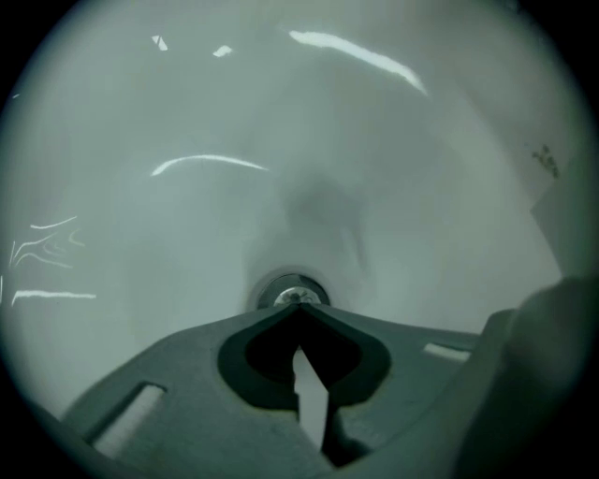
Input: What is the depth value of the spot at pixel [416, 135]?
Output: About 12.0 centimetres
